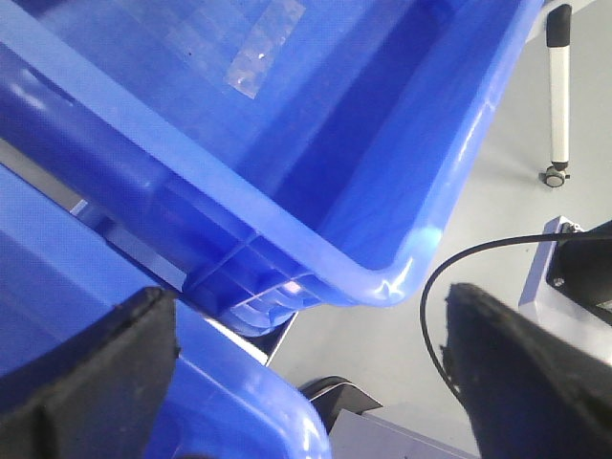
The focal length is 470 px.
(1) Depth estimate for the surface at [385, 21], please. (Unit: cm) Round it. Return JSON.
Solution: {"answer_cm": 50}
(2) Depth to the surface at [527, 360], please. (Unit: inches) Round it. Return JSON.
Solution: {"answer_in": 3}
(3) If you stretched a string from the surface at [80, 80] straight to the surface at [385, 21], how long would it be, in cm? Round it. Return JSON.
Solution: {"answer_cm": 40}
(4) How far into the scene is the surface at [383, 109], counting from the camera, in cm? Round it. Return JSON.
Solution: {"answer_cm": 45}
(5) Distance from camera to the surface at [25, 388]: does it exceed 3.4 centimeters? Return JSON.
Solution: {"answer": true}
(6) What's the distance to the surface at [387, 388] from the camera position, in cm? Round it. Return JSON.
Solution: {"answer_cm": 127}
